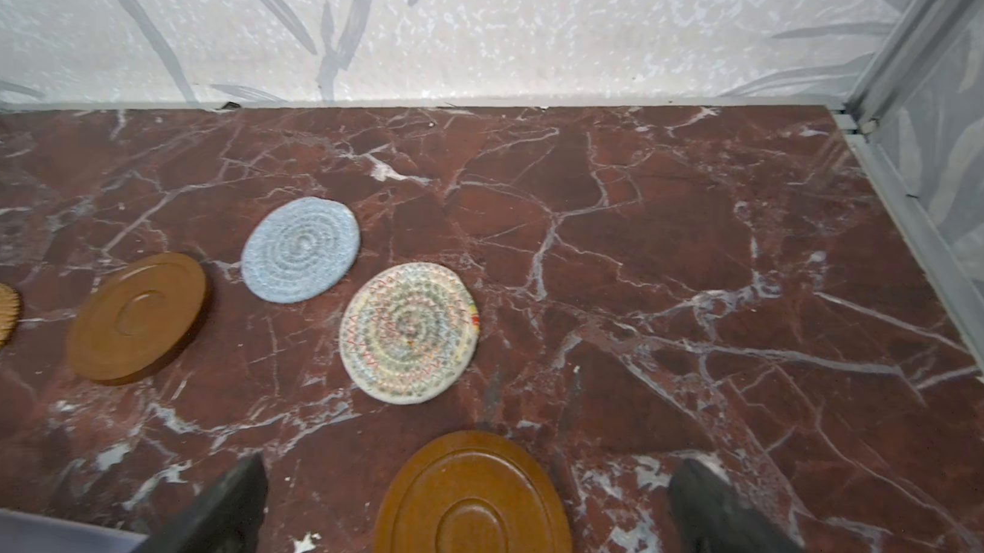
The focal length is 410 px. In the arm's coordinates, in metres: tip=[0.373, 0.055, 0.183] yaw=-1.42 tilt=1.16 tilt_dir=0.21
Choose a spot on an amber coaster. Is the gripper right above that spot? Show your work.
Amber coaster: pixel (471, 522)
Spot straight below the gripper: (494, 546)
Error right in the picture ≈ -0.012 m
Error up in the picture ≈ 0.011 m
Picture right, in the arm's axes = (cos(yaw), sin(yaw)) = (cos(-1.42), sin(-1.42)) = (0.150, -0.989)
Picture up, in the arm's axes = (-sin(yaw), cos(yaw)) = (0.989, 0.150)
Move = error right · picture right + error up · picture up = -0.012 · (0.150, -0.989) + 0.011 · (0.989, 0.150) = (0.009, 0.014) m
New position = tip + move = (0.373, 0.055) + (0.009, 0.014) = (0.382, 0.069) m
Distance to move = √(0.009² + 0.014²) = 0.017 m
Lined up (within 0.02 m)? 0.017 < 0.02, so yes
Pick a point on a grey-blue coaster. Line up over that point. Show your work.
Grey-blue coaster: pixel (301, 248)
Spot straight below the gripper: (494, 546)
Error right in the picture ≈ -0.159 m
Error up in the picture ≈ 0.207 m
Picture right, in the arm's axes = (cos(yaw), sin(yaw)) = (cos(-1.42), sin(-1.42)) = (0.150, -0.989)
Picture up, in the arm's axes = (-sin(yaw), cos(yaw)) = (0.989, 0.150)
Move = error right · picture right + error up · picture up = -0.159 · (0.150, -0.989) + 0.207 · (0.989, 0.150) = (0.181, 0.188) m
New position = tip + move = (0.373, 0.055) + (0.181, 0.188) = (0.554, 0.243) m
Distance to move = √(0.181² + 0.188²) = 0.261 m
Lined up before the move (within 0.02 m)? 0.261 ≥ 0.02, so no
